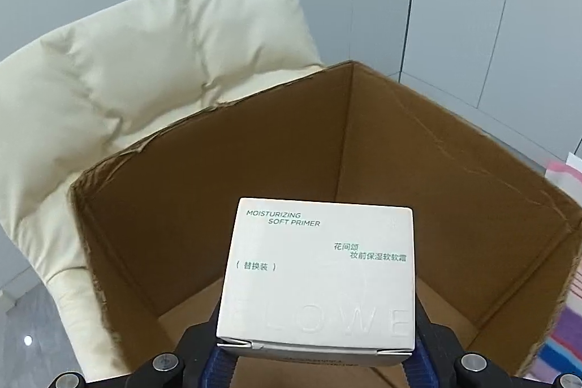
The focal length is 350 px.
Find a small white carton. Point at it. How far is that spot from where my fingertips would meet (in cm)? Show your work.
Where the fingertips would meet: at (316, 297), depth ≈ 13.1 cm
Small white carton: at (317, 278), depth ≈ 9.0 cm
Forward = object depth − fingertip depth = 9.0 − 13.1 = -4.1 cm
Right of the fingertips ≈ 0.0 cm
Down from the fingertips ≈ -1.6 cm
Total distance = √(forward² + right² + down²) = √((-4.1)² + 0.0² + (-1.6)²) = 4.4 cm
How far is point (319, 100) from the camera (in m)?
0.337
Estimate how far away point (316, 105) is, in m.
0.338
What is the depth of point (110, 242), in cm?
25.2
